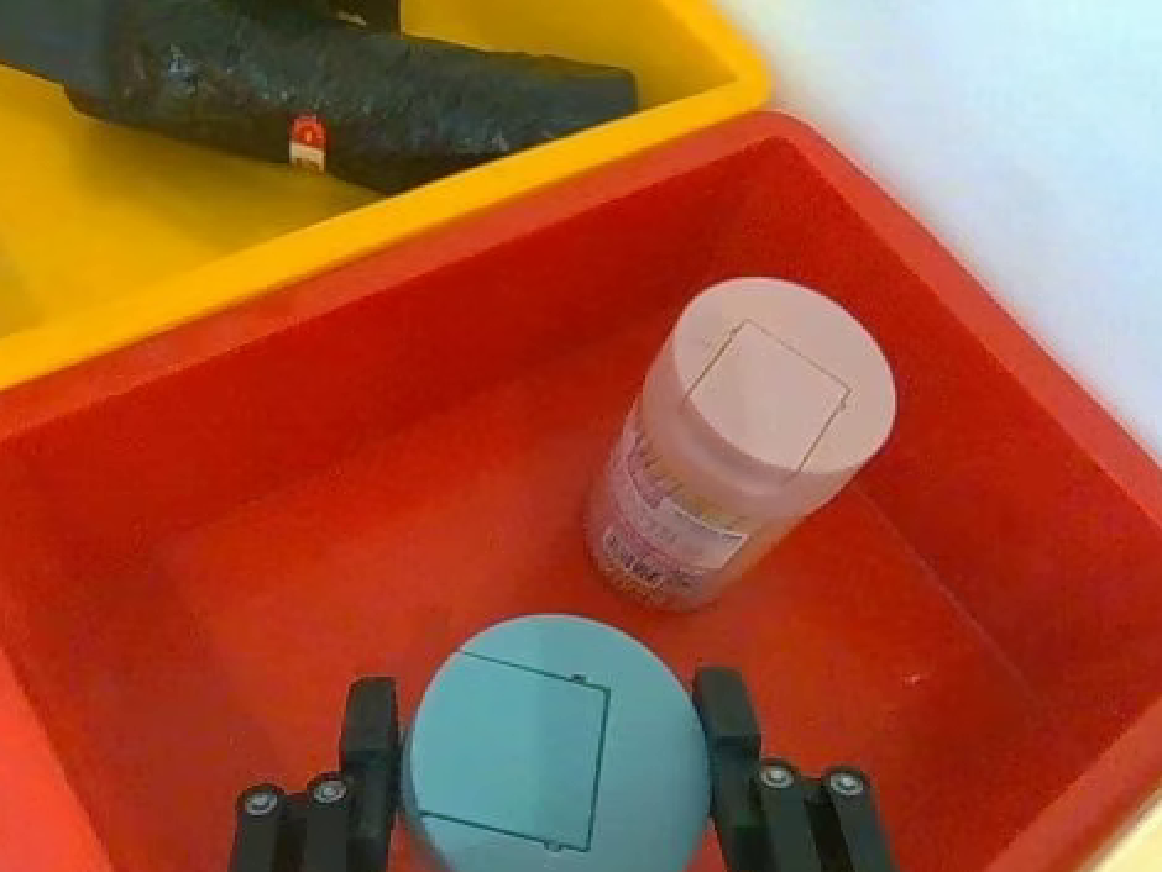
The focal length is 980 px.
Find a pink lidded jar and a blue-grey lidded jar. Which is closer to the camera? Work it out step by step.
Pink lidded jar: pixel (733, 438), depth ≈ 19.1 cm
Blue-grey lidded jar: pixel (552, 774), depth ≈ 15.2 cm
Comparison: 15.2 < 19.1
Closer to the camera: blue-grey lidded jar
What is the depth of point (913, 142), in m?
0.26
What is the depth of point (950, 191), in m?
0.26
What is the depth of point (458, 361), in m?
0.25
